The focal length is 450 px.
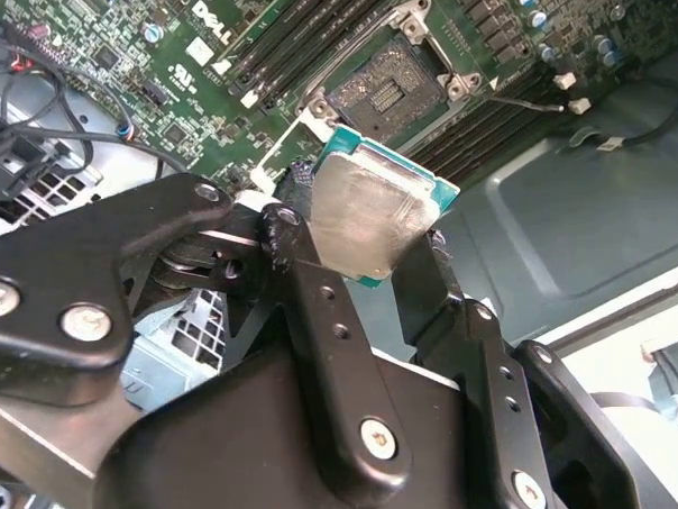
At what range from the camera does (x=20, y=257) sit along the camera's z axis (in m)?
0.063

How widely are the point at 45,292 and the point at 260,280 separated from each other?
0.050m

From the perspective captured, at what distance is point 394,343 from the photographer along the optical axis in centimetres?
27.0

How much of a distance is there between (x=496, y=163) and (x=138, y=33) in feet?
0.793

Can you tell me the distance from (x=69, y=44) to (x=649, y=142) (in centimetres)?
33.6

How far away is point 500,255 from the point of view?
25.9cm

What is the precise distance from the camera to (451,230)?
0.305 metres

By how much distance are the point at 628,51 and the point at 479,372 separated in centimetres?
26.8

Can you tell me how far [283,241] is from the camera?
101 mm

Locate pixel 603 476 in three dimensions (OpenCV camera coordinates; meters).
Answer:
(0.052, 0.043, 0.087)

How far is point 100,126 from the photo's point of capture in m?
0.301

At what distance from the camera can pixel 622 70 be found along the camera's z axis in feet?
0.888

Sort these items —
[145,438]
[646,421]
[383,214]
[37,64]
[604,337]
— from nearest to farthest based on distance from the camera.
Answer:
[145,438]
[383,214]
[604,337]
[37,64]
[646,421]

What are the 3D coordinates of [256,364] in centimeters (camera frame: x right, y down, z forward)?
(-1.4, 1.8, 7.3)

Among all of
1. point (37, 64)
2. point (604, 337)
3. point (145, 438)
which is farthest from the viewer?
point (37, 64)

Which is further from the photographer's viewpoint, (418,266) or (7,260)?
(418,266)

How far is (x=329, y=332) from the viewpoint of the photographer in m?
0.077

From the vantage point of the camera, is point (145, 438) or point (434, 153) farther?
point (434, 153)

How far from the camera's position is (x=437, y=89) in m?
0.275

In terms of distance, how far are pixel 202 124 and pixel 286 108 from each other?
5.7 cm

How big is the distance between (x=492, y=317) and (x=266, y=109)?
215 mm

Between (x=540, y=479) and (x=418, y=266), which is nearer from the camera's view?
(x=540, y=479)

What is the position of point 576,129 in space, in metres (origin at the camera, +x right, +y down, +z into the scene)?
(0.151, -0.079, 0.282)
